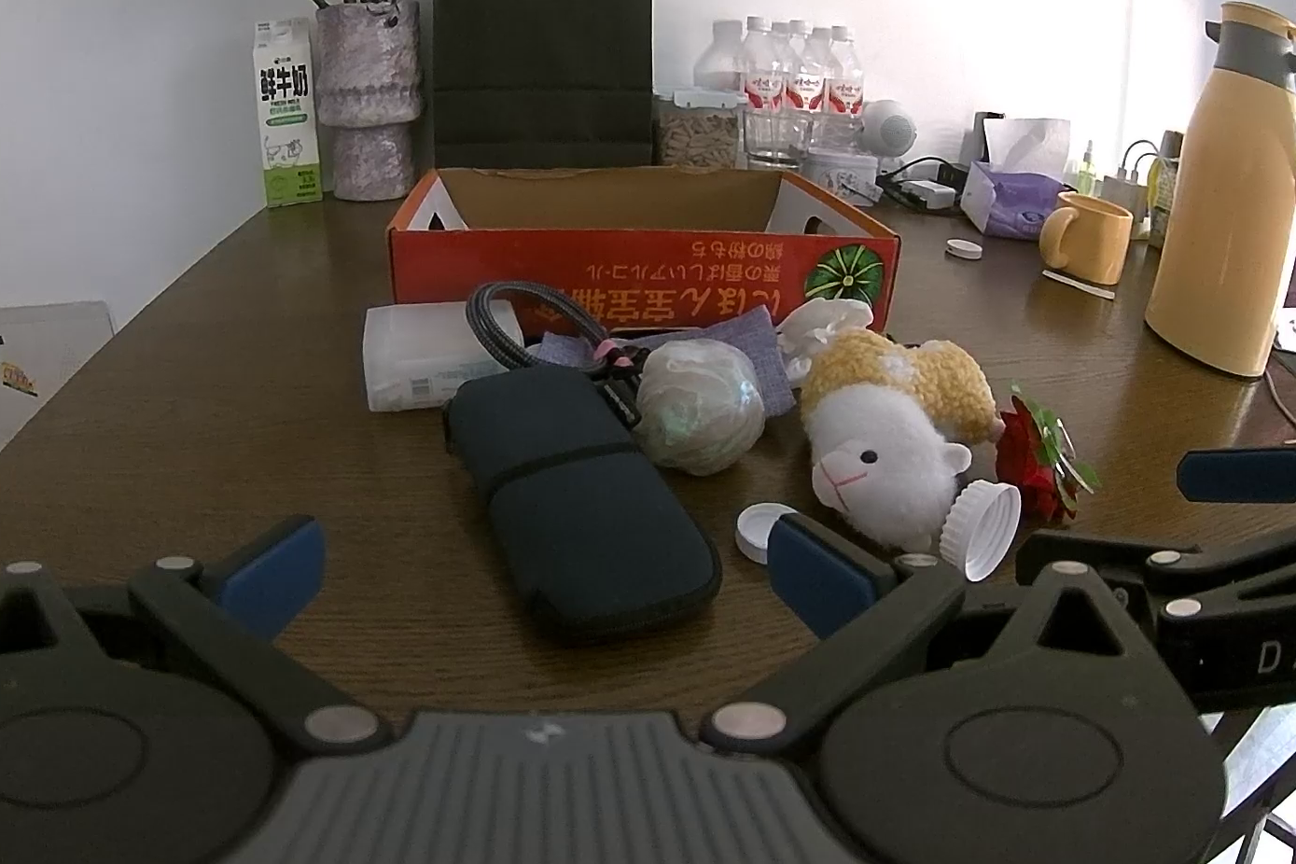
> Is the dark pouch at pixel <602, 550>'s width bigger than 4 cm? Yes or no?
yes
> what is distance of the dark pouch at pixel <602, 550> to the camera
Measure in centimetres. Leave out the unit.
23.8
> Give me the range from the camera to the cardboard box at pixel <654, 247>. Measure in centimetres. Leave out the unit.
41.3
